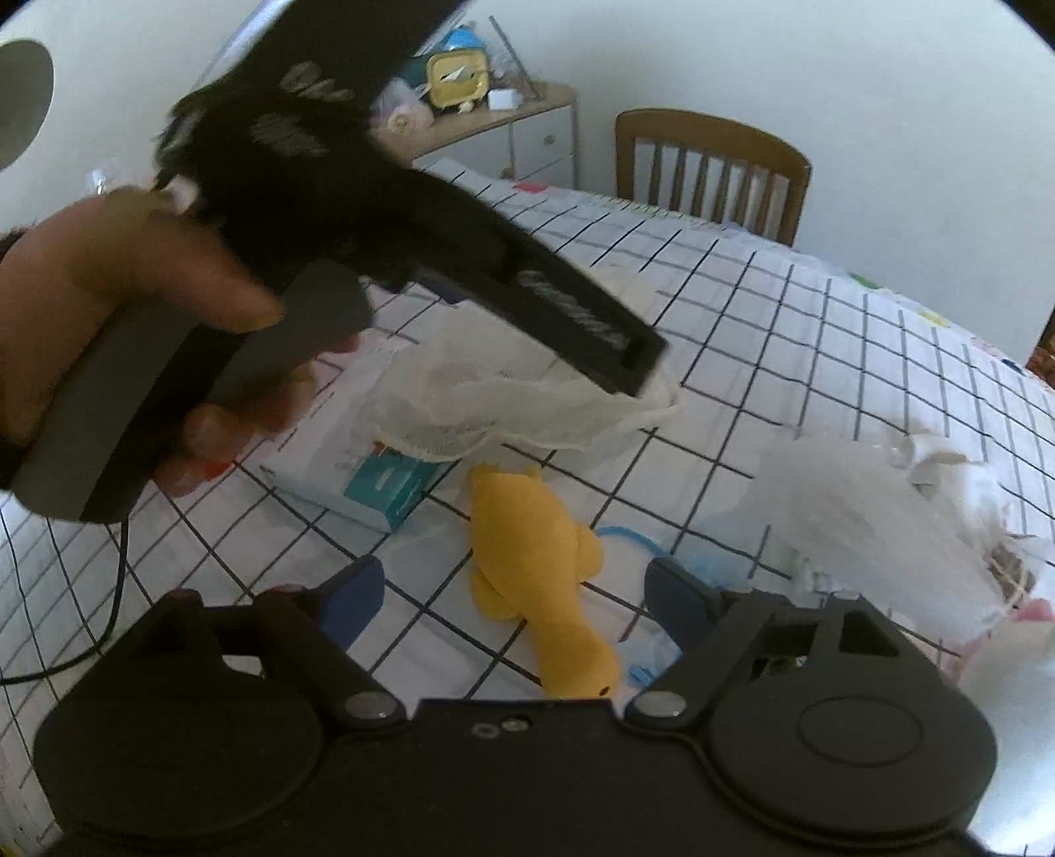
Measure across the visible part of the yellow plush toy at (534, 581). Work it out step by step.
Actual size: about 5.4 cm
Edge pixels: (472, 591), (598, 571)
Size in the image = sqrt((598 - 472)^2 + (591 - 571)^2) = 128 px
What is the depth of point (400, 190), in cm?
10.1
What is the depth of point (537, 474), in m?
0.25
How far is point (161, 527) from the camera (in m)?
0.23
